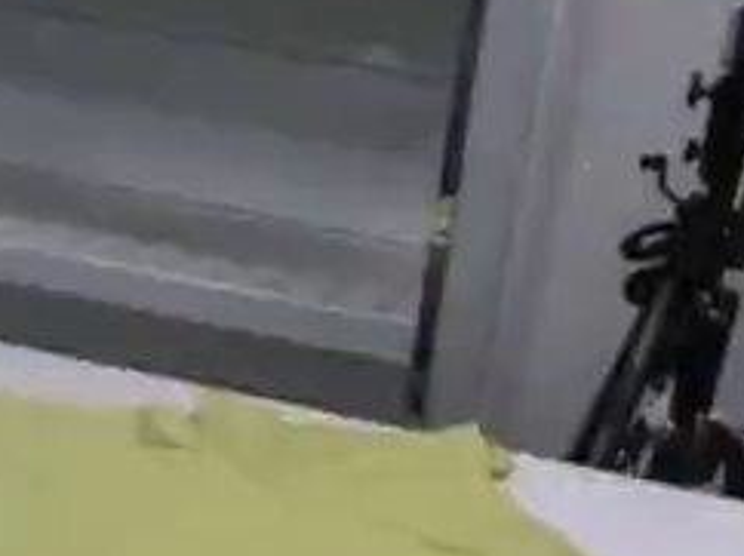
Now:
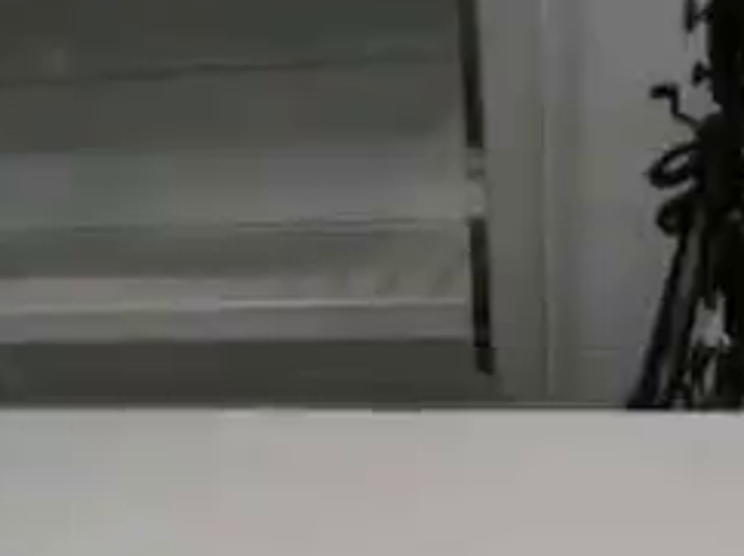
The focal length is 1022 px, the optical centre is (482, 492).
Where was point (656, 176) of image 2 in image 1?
[628, 249]
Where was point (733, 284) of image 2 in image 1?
[687, 368]
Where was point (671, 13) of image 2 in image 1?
[675, 87]
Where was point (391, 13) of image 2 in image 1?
[395, 23]
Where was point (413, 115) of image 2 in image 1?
[390, 132]
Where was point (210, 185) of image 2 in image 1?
[168, 154]
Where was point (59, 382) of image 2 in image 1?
out of view
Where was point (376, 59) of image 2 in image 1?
[369, 66]
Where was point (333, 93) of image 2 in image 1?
[317, 89]
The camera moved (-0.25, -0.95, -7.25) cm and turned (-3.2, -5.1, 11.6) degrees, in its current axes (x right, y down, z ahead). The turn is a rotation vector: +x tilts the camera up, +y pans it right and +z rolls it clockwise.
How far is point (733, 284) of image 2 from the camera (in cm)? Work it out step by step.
Same point in image 1: (687, 368)
Lens distortion: small
With the camera's turn undone = (687, 368) rotated by (3.2, 5.1, -11.6) degrees = (749, 257)
Shift in y = 257 - 284 = -27 px
Pixels from centre = 257 - 492 = -235 px
Depth = (focal length × move down - pixels from centre × move ahead) / shift = (1022 × (-0.95) - (-235) × (-7.25)) / (-27) = (-970.9 - 1703.75) / (-27) = -2674.65 / (-27) = 99.1 cm
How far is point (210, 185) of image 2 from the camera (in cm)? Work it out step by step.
Same point in image 1: (168, 154)
Lens distortion: small
With the camera's turn undone = (168, 154) rotated by (3.2, 5.1, -11.6) degrees = (194, 161)
Shift in y = 161 - 185 = -24 px
Pixels from centre = 161 - 492 = -331 px
Depth = (focal length × move down - pixels from centre × move ahead) / shift = (1022 × (-0.95) - (-331) × (-7.25)) / (-24) = (-970.9 - 2399.75) / (-24) = -3370.65 / (-24) = 140.4 cm
